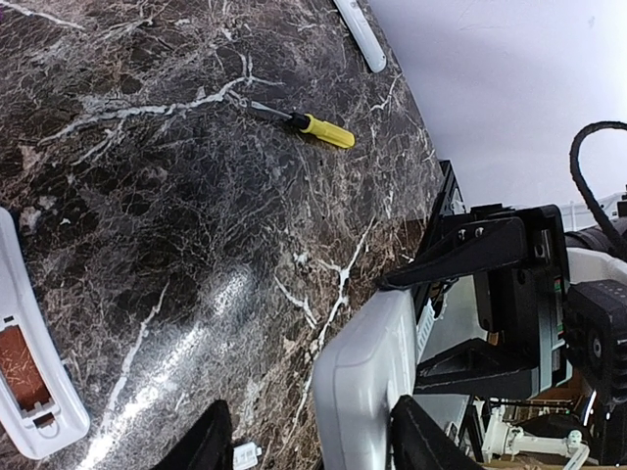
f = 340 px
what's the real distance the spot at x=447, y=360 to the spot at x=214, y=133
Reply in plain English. Roughly 227 mm in a straight line.
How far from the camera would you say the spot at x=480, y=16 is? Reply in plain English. Close to 469 mm.
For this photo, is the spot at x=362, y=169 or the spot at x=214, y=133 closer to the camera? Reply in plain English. The spot at x=214, y=133 is the nearer one.
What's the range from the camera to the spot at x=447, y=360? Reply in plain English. 178 mm, roughly.
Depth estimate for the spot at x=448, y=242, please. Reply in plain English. I'd say 169 mm.
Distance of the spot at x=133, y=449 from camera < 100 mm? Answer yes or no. no
